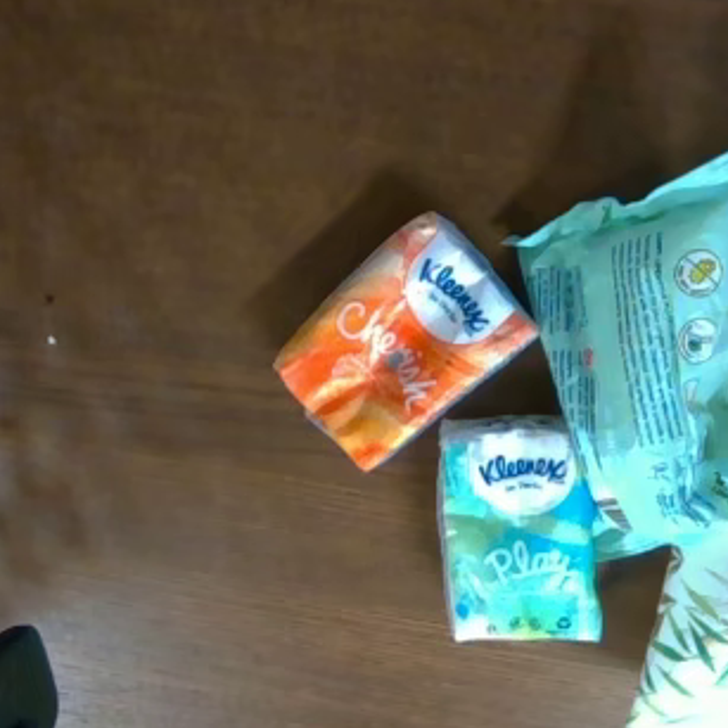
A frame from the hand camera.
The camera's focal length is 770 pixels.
<question>Reading the photo as a north-up map, which of the orange packet at pixel <423, 323> or the green wipes pouch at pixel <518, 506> would you reach first when walking in from its northern edge?</question>
<answer>The orange packet.</answer>
<question>If pixel rows were numbered from the bottom of the photo upward, which of the orange packet at pixel <423, 323> or the green wipes pouch would sit on a higher-numbered row?</question>
<answer>The orange packet.</answer>
